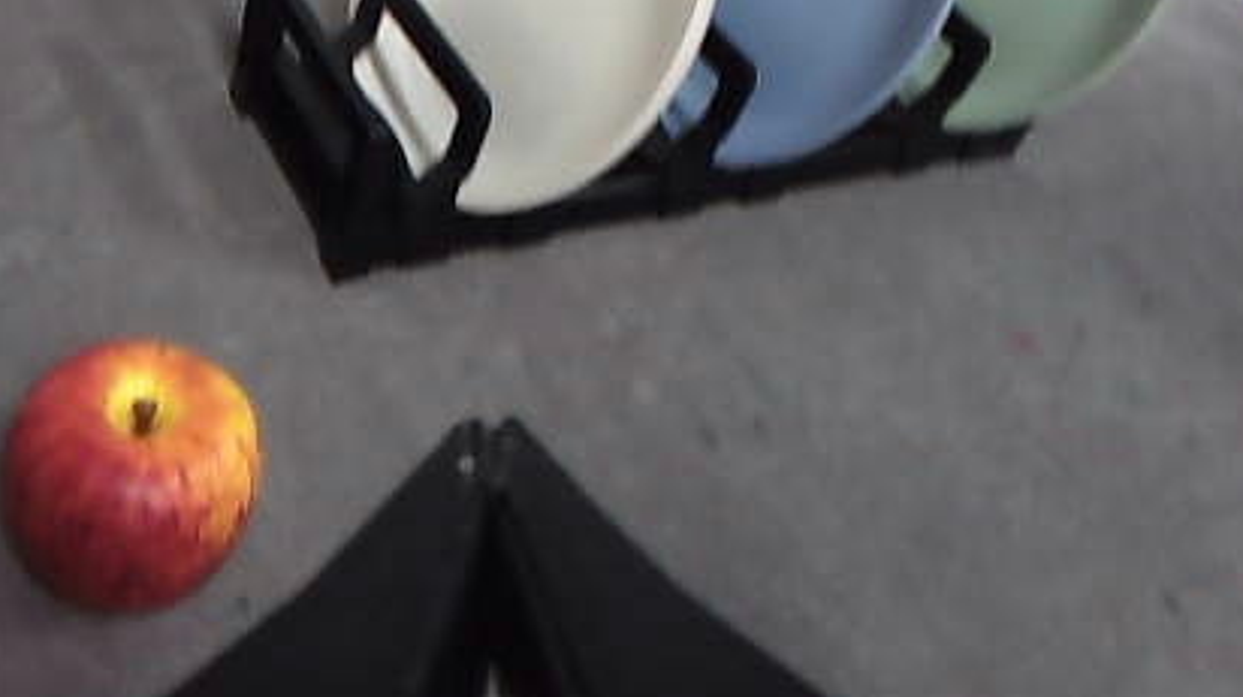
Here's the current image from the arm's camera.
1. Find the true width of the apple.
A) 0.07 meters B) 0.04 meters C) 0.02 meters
A)
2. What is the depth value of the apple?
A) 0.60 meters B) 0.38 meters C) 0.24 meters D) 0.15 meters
B)
